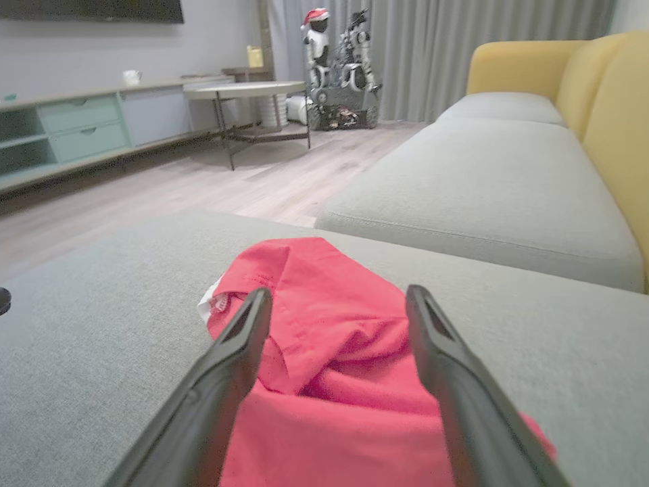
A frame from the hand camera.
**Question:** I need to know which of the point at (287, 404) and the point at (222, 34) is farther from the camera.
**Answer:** The point at (222, 34)

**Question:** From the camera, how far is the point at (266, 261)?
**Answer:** 0.26 m

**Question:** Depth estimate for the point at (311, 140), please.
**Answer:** 2.92 m

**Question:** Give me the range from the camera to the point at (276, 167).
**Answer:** 2.21 m

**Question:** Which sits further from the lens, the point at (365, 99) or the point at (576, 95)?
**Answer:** The point at (365, 99)

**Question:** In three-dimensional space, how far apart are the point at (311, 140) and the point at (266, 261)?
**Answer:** 2.80 m

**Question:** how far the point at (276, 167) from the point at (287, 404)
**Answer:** 2.15 m

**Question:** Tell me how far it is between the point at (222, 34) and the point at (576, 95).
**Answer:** 2.74 m

